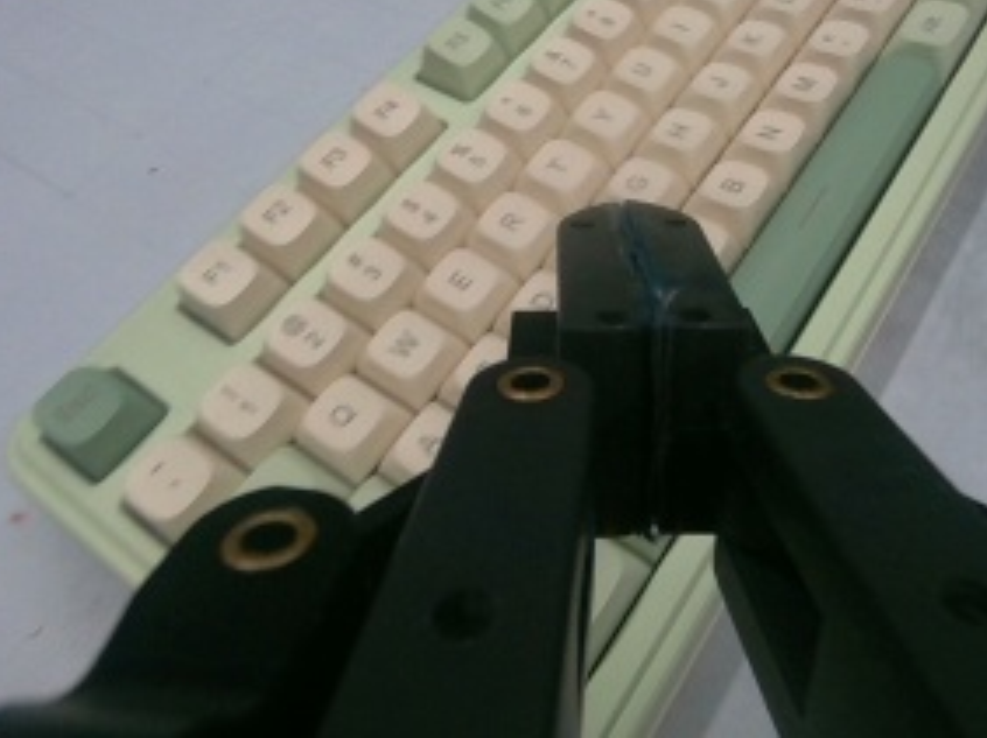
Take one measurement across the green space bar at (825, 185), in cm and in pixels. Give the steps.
Real size ≈ 1.7 cm
Edges: (803, 171), (868, 213)
Size in the image = sqrt((868 - 803)^2 + (213 - 171)^2) = 77 px
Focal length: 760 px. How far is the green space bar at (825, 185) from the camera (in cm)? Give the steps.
Depth = focal length * real size / size in the image = 760 * 1.7 / 77 = 16.8 cm
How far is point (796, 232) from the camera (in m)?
0.164
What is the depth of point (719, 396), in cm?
8.6
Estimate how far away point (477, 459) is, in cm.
6.8
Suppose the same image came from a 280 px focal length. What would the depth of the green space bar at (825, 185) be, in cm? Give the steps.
Depth = focal length * real size / size in the image = 280 * 1.7 / 77 = 6.2 cm
